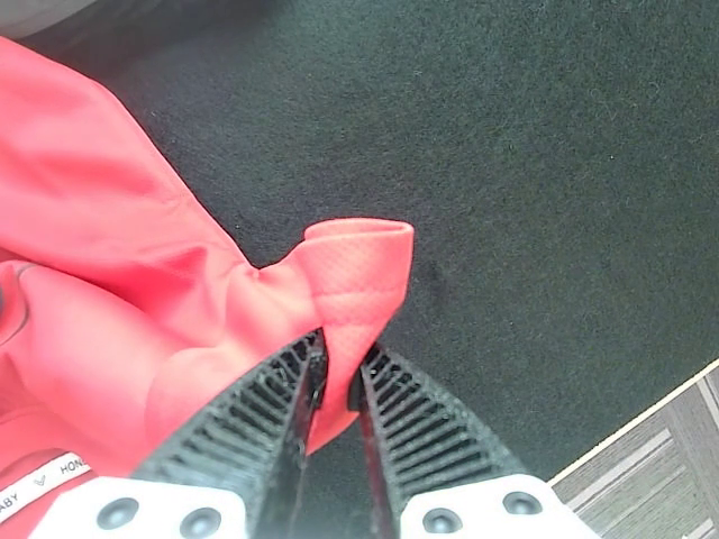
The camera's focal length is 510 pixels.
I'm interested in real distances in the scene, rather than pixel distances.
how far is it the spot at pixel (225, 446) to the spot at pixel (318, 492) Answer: 16.8 centimeters.
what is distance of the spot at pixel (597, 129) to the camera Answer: 28.4 centimeters.
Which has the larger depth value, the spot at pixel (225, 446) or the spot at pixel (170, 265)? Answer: The spot at pixel (170, 265).
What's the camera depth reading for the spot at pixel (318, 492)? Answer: 24.1 centimeters.
